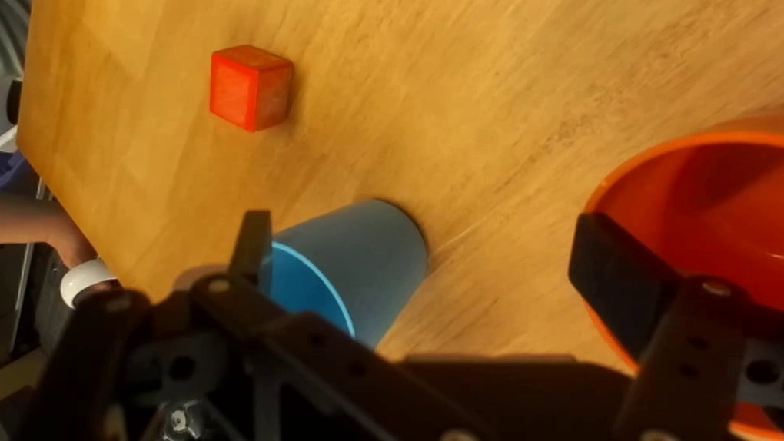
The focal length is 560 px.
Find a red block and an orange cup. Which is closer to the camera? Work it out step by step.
Red block: at (250, 89), depth ≈ 30.0 cm
Orange cup: at (735, 203), depth ≈ 20.2 cm
Compare the depths: 20.2 < 30.0
Answer: orange cup
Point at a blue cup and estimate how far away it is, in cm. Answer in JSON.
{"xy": [370, 256], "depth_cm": 25.5}
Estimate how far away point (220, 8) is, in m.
0.34
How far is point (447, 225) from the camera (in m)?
0.28
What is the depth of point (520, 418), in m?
0.08
